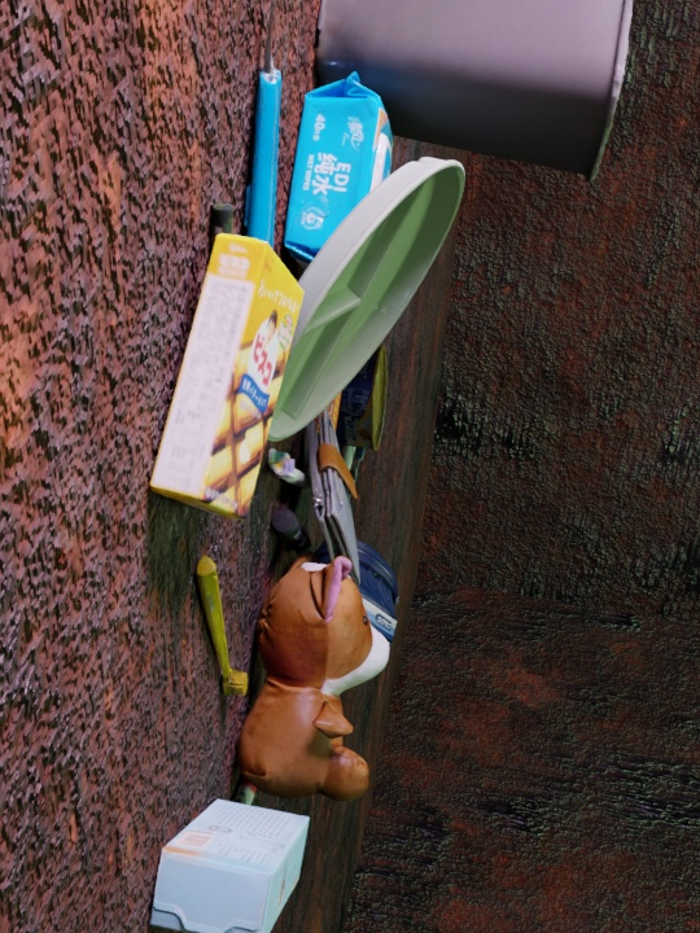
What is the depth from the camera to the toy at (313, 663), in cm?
96.8
